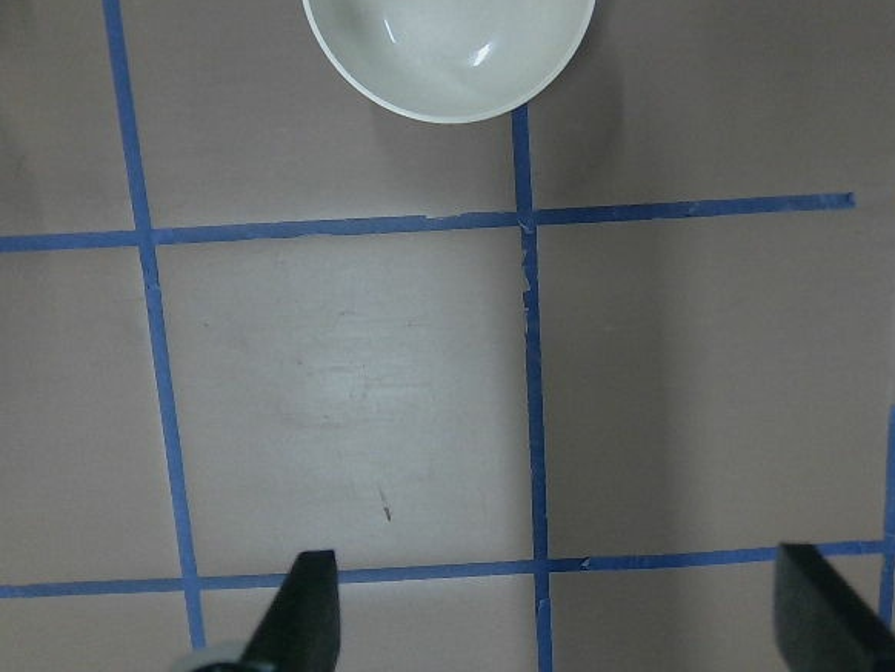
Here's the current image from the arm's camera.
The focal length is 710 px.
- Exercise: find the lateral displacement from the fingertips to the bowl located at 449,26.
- Left: 4.2 centimeters.
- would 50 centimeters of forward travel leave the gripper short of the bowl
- No.
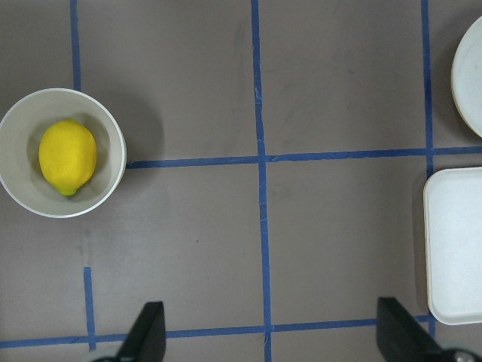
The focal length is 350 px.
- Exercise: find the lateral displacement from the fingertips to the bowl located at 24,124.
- Left: 27.9 centimeters.
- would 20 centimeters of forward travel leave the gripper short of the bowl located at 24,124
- Yes.
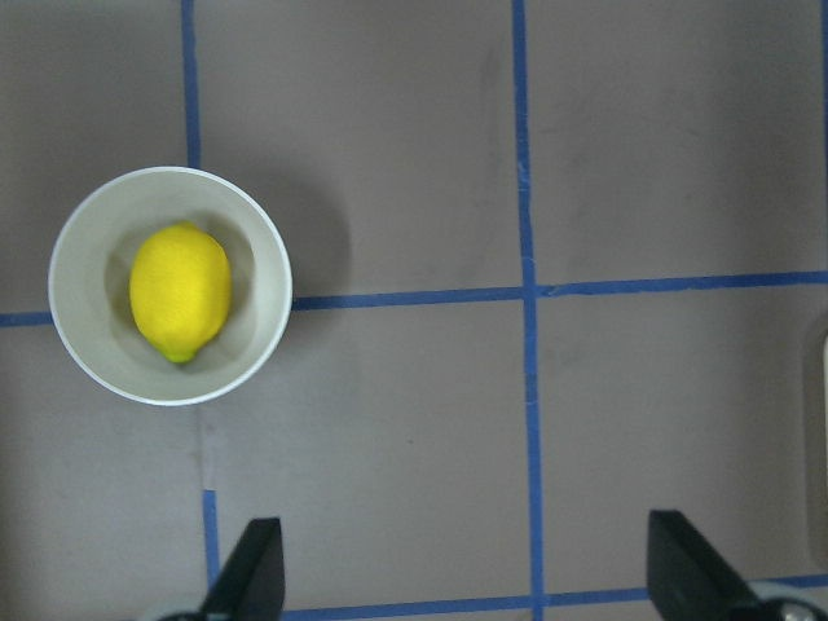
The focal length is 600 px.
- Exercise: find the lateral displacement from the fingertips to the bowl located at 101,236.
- Left: 22.1 centimeters.
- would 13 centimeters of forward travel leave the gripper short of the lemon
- Yes.
